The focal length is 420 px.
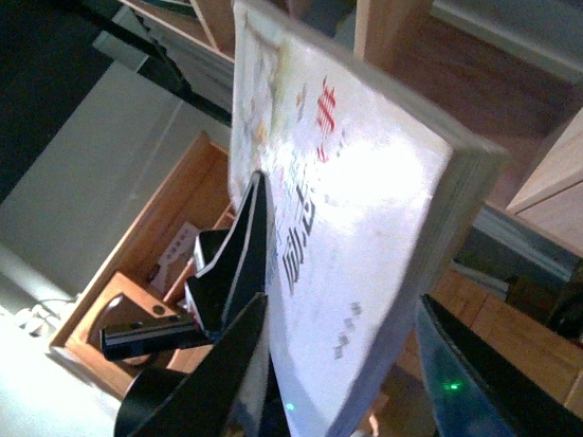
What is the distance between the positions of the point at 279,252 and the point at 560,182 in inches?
20.87

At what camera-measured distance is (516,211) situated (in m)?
0.71

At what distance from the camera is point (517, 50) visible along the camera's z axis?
33.67 inches

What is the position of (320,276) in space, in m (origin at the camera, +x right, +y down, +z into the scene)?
(0.011, 0.021, 0.155)

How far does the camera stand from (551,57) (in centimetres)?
85.6

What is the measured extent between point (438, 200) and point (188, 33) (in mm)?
874

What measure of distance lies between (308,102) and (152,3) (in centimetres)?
83.4

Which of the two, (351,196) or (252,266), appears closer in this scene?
(351,196)

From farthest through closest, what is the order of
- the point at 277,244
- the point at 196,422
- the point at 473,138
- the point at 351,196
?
the point at 277,244 > the point at 351,196 > the point at 473,138 > the point at 196,422

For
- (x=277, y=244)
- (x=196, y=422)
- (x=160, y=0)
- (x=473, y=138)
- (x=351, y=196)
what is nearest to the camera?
(x=196, y=422)

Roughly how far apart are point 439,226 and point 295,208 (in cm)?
8.3

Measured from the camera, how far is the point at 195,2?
725 millimetres

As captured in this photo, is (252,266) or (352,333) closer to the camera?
(352,333)

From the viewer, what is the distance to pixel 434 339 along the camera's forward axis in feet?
0.30

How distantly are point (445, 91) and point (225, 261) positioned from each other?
70.9 centimetres

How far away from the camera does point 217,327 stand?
231 millimetres

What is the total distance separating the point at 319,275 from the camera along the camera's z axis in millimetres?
156

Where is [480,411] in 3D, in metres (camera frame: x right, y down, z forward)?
(0.034, 0.035, 0.074)

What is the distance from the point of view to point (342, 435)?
0.16 m

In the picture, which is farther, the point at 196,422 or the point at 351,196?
the point at 351,196

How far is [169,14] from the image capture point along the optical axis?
854 millimetres

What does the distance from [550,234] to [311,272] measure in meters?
0.71

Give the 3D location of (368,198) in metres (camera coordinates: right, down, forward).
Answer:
(0.022, -0.006, 0.121)
